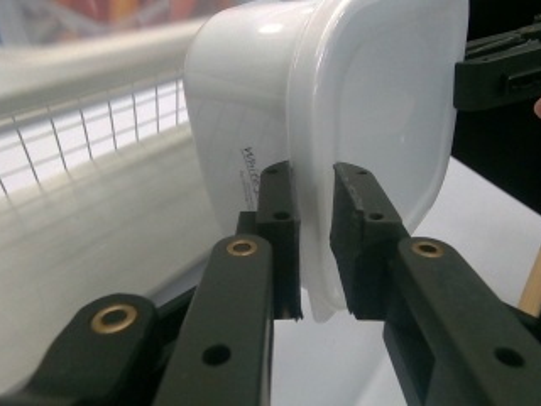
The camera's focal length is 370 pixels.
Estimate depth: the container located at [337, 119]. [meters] ~0.133 m
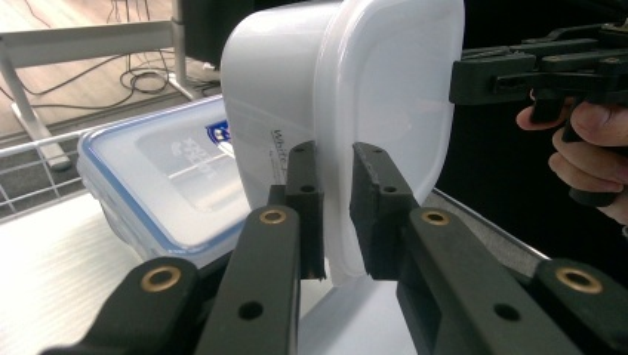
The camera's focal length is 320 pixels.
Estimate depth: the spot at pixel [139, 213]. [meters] ~0.167 m
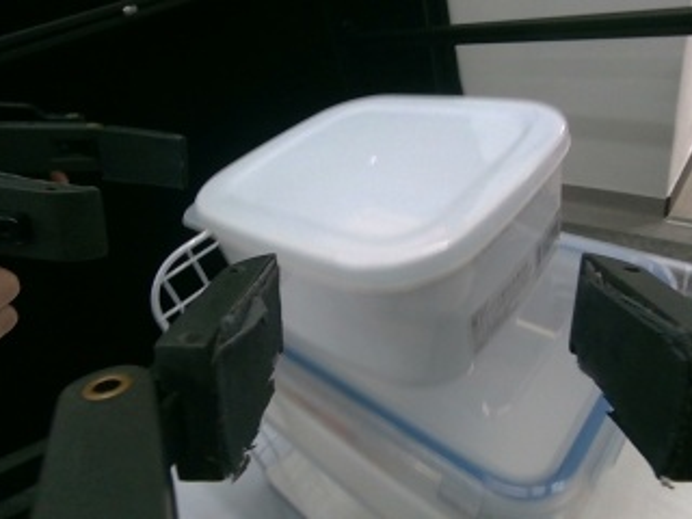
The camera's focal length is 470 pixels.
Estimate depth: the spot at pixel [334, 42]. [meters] ~1.408 m
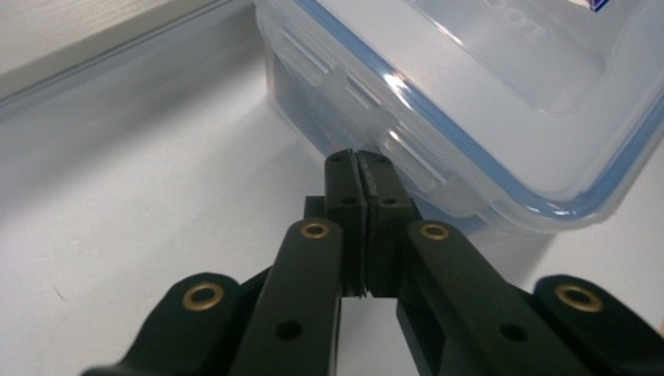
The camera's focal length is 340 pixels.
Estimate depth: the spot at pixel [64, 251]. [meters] ~0.120 m
